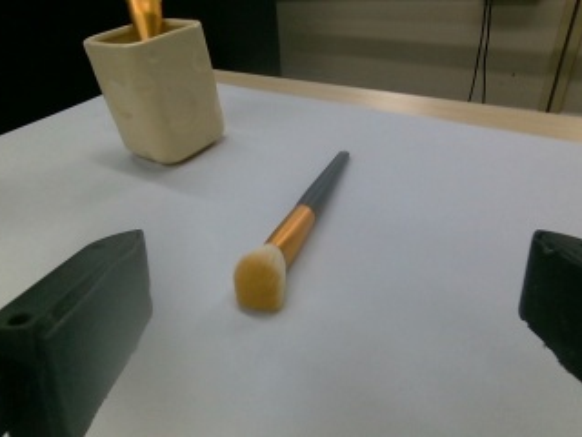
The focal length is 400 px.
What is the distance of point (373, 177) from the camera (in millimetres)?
309

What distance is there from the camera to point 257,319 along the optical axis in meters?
0.21

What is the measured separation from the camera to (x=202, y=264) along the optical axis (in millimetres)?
252

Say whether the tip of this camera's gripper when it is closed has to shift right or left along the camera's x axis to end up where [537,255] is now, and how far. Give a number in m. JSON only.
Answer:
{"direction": "right", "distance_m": 0.041}

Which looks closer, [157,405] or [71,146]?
[157,405]

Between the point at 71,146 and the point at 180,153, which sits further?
the point at 71,146

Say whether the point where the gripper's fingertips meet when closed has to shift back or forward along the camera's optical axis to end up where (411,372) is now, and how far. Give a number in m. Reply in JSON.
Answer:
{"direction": "forward", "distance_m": 0.064}

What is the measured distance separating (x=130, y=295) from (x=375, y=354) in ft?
0.45

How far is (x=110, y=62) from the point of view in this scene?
0.32 metres

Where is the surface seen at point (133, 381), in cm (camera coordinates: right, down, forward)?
(-7.6, 7.9, 19.2)

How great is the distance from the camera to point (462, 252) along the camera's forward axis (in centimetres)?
23.2

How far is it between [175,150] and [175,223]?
0.298 ft

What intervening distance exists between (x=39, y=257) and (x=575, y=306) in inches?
12.19

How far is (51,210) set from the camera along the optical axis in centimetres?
33.0

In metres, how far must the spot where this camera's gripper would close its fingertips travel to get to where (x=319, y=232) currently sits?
0.15

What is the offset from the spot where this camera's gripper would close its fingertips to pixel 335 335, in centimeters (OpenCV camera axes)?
(1.1, 5.2, 8.5)

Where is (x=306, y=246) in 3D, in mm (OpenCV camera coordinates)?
(10, 18, 254)

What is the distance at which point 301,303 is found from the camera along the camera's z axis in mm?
217

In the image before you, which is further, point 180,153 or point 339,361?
point 180,153

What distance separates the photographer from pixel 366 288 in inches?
8.61

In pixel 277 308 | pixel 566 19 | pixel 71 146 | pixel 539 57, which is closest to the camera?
pixel 277 308

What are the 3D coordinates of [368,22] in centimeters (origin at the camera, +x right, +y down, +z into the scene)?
(28.0, -70.7, 141.7)

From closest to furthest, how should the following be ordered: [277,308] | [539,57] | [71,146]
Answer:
1. [277,308]
2. [71,146]
3. [539,57]

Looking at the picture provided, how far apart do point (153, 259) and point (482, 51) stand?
53.36 inches

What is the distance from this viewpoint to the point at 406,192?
287 mm

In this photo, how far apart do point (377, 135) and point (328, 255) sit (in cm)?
16.5

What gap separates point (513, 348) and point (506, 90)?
136.5 cm
